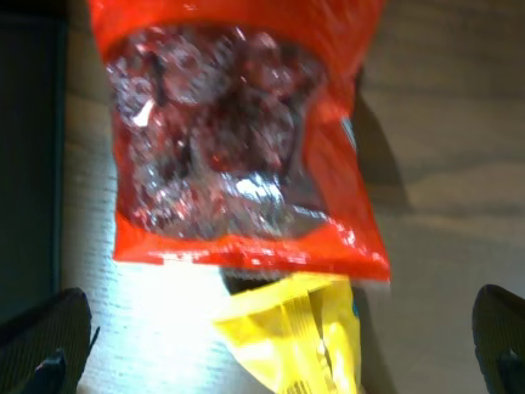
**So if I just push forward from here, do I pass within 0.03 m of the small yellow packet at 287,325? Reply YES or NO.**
NO

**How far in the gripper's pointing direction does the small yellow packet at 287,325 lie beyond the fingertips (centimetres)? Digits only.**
5.3

